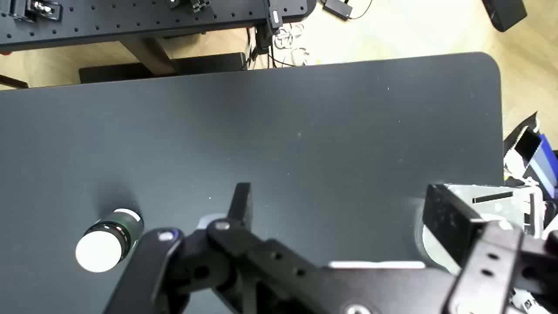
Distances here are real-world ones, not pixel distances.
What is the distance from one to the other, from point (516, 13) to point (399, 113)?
56.25 inches

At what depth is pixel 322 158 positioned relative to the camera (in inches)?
23.47

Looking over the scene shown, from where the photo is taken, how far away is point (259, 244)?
3.83 inches

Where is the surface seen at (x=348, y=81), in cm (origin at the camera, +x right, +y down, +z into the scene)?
(12.6, -14.4, 59.5)

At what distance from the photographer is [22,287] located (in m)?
0.51

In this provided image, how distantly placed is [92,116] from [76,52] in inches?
36.50

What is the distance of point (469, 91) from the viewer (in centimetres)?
65.1

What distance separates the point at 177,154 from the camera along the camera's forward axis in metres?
0.54

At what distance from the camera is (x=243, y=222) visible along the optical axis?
0.12 meters

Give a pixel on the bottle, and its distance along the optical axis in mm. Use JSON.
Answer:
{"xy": [126, 226], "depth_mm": 471}

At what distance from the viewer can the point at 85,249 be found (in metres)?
0.41

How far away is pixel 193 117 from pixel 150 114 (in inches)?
2.73

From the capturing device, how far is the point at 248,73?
556mm

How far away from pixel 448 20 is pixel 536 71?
557 mm

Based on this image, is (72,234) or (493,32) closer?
(72,234)

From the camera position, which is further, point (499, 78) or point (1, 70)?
point (1, 70)

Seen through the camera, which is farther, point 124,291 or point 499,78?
point 499,78

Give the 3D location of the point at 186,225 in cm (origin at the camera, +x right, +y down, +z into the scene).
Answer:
(-16.4, 11.7, 55.5)
